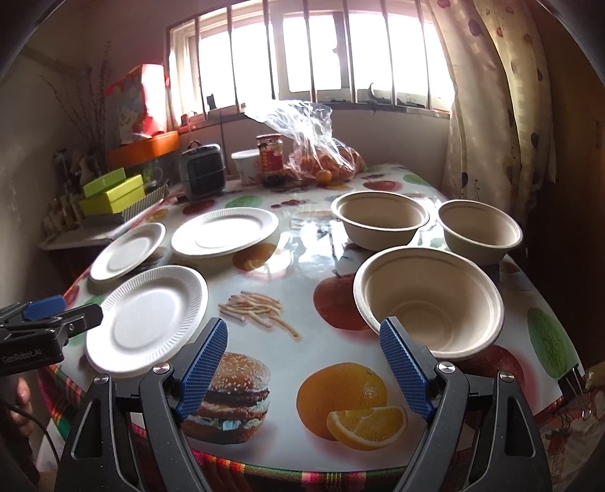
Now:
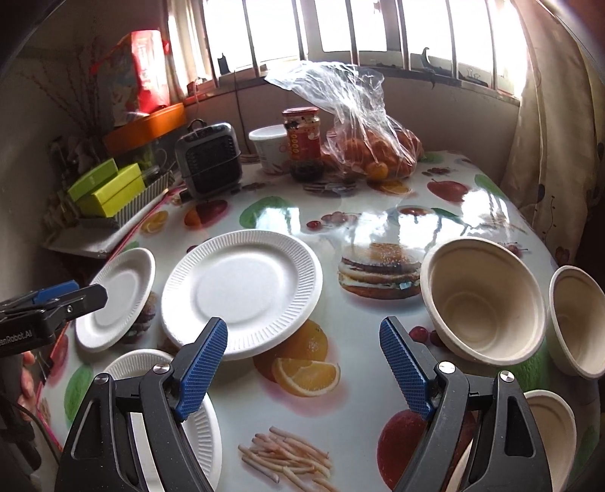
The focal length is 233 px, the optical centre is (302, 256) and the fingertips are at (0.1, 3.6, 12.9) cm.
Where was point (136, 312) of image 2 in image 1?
[145, 256]
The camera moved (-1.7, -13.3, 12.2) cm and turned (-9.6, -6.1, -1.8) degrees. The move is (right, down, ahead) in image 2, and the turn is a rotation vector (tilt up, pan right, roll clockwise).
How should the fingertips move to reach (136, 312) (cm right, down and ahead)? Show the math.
Match in image 1: (145, 256)
Lens distortion: too large to triangulate
Depth by eye: about 20.9 cm
Right of the camera: about -18.7 cm
Down from the camera: about 6.3 cm
Offset = (right, down, depth) - fingertips = (-18.7, 6.3, 20.9) - (0.1, 3.6, 12.9) = (-18.8, 2.7, 8.0) cm
Is that point where the fingertips would close? no
